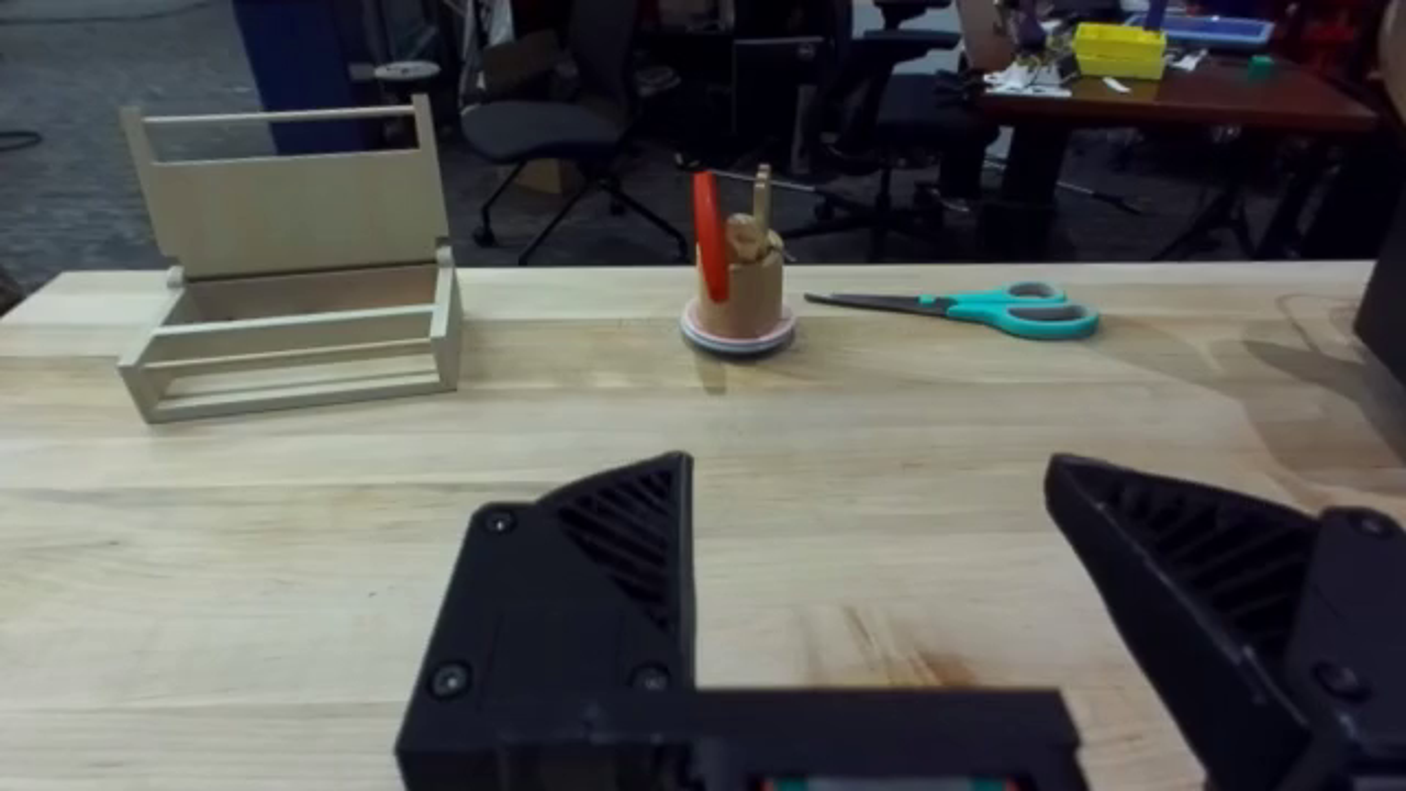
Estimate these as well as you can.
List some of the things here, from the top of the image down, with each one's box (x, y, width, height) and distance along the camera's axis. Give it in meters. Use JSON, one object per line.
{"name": "black office chair", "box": [464, 0, 224, 266], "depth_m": 2.352}
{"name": "black office chair", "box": [784, 0, 216, 261], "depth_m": 2.164}
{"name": "brown desk", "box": [958, 0, 419, 255], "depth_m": 1.480}
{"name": "blue tray", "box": [1125, 13, 149, 38], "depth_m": 1.790}
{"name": "yellow plastic box", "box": [1074, 22, 93, 57], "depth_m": 1.572}
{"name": "wooden box", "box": [119, 97, 342, 325], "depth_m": 0.566}
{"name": "wooden cup", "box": [696, 215, 88, 126], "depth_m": 0.536}
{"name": "teal scissors", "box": [804, 281, 294, 60], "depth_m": 0.585}
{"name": "white round plate", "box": [679, 299, 116, 57], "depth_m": 0.545}

